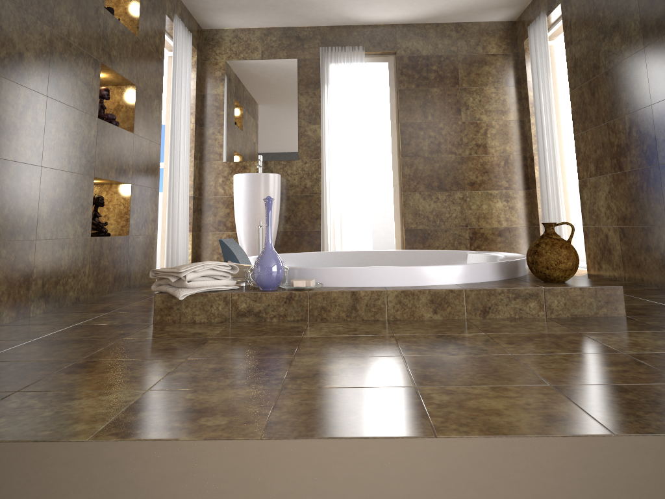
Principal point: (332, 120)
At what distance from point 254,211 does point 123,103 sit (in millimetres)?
1717

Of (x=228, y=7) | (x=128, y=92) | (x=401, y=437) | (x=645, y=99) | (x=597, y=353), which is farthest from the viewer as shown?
(x=228, y=7)

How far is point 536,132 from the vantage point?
17.1ft

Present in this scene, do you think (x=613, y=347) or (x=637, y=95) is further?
(x=637, y=95)

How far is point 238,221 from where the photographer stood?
5.28 m

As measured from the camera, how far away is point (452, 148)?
5.72 m

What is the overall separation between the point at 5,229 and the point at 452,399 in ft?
6.88

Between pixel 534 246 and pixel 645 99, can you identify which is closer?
pixel 534 246

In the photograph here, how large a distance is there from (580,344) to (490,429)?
902mm

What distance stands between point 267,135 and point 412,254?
2.23 metres

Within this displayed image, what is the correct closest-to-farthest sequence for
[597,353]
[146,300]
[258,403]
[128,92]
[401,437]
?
[401,437], [258,403], [597,353], [146,300], [128,92]

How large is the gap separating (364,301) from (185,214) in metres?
3.03

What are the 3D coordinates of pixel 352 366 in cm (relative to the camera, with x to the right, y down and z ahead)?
(6, 70, 161)

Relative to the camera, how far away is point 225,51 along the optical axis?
598 cm

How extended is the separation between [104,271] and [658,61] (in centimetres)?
355

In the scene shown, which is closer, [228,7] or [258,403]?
[258,403]

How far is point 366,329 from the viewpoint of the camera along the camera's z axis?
2.18 metres

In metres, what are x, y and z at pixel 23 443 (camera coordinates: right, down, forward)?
(-0.59, 0.62, 1.07)

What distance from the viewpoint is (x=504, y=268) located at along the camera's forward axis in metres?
2.76

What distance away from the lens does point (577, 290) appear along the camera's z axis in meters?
2.38

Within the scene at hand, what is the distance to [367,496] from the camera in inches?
33.0

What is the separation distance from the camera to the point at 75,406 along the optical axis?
50.7 inches

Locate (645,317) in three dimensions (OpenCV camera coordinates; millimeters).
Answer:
(1294, 815, 2323)
